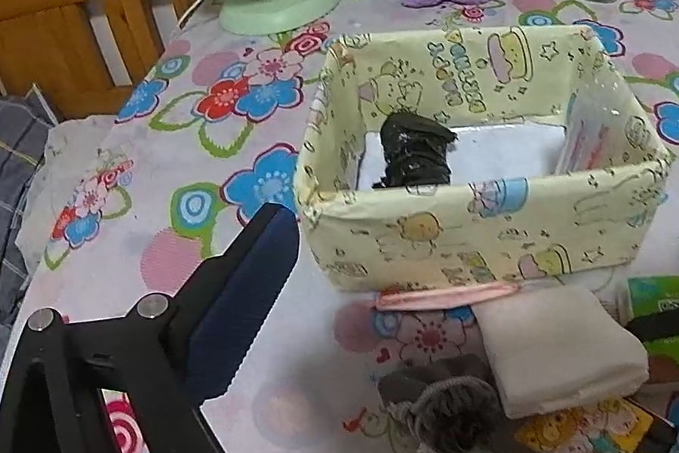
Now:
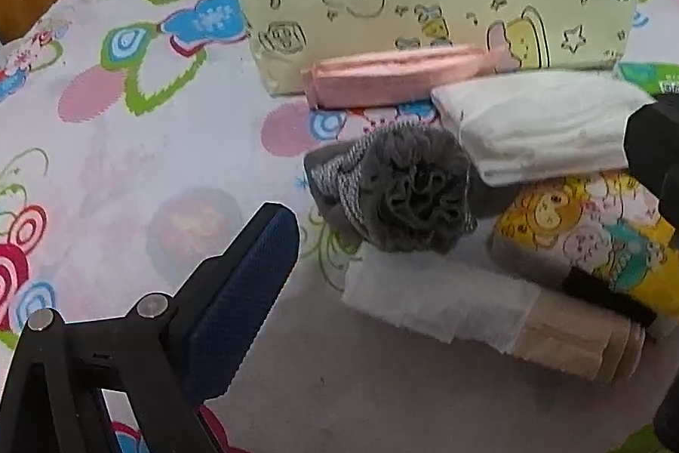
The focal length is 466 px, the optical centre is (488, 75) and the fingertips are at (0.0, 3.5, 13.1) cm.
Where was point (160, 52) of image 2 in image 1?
[228, 225]
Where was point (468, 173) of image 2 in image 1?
[498, 419]
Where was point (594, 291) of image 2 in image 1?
out of view
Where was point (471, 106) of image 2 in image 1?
[505, 372]
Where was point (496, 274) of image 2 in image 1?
out of view
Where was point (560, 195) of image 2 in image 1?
[562, 414]
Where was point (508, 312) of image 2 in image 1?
out of view
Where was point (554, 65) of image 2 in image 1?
[576, 270]
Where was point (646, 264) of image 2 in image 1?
out of view
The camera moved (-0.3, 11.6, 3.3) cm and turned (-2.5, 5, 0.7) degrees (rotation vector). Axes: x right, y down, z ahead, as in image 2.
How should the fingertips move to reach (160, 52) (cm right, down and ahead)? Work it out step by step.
Same point in image 1: (228, 225)
Lens distortion: too large to triangulate
Estimated depth ≈ 24.7 cm
Right of the camera ≈ -21.3 cm
Down from the camera ≈ -1.5 cm
Offset = (right, down, depth) - fingertips = (-21.3, -1.5, 24.7) - (0.0, 3.5, 13.1) = (-21.3, -5.0, 11.6) cm
Between the fingers? no
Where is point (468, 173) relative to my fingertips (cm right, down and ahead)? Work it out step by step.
Same point in image 1: (498, 419)
Lens distortion: too large to triangulate
Estimated depth ≈ 14.4 cm
Right of the camera = (x - centre x) * depth / focal length = (468 - 488) * 14.4 / 466 = -0.6 cm
Down from the camera = (y - centre y) * depth / focal length = (173 - 75) * 14.4 / 466 = 3.0 cm
Offset = (right, down, depth) - fingertips = (-0.6, 3.0, 14.4) - (0.0, 3.5, 13.1) = (-0.6, -0.5, 1.3) cm
Between the fingers? maybe
